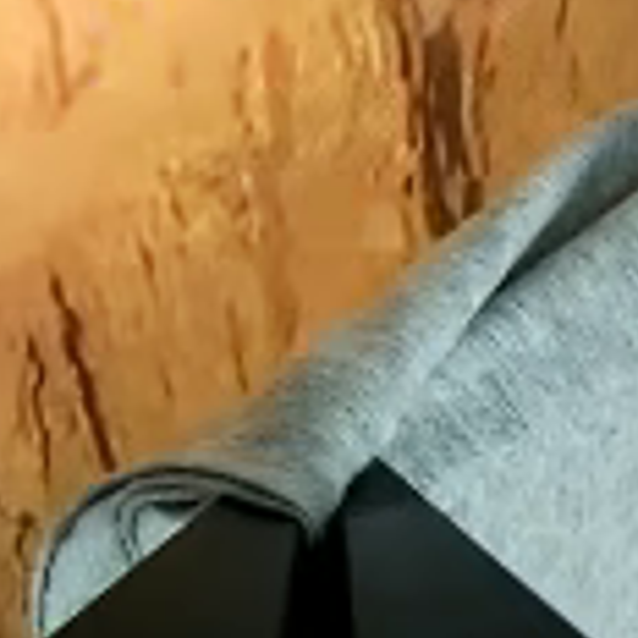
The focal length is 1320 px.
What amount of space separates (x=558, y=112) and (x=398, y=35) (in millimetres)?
39

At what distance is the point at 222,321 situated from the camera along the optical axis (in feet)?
0.894

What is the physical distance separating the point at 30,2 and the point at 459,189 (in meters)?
0.093

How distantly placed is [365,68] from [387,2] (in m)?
0.013

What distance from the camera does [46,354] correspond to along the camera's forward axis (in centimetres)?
26.7

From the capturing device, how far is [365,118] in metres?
0.254

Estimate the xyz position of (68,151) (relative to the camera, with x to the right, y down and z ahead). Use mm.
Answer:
(-46, -31, 244)

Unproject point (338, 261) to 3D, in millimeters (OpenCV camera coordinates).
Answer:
(4, -12, 268)

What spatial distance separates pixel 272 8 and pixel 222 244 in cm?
4.9

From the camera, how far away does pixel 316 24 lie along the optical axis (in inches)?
9.46

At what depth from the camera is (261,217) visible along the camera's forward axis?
0.855 ft

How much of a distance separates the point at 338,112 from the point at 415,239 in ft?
0.117

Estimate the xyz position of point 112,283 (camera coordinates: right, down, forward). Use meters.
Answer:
(-0.041, -0.007, 0.261)

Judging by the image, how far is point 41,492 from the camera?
28.4 centimetres

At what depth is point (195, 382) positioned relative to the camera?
0.279 m

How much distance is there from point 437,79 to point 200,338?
0.072 metres

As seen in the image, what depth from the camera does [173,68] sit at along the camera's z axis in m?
0.239

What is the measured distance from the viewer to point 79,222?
253 mm
